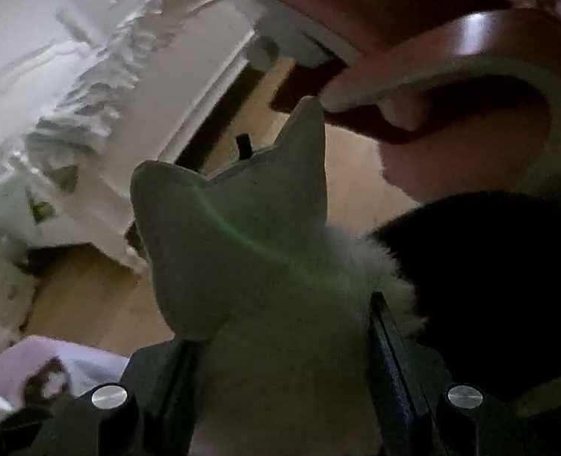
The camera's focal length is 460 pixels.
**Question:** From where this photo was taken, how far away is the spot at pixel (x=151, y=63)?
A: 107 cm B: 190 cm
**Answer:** B

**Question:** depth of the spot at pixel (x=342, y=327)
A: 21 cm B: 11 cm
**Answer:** B

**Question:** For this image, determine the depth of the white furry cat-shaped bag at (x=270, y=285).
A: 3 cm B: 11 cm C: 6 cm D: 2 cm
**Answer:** B

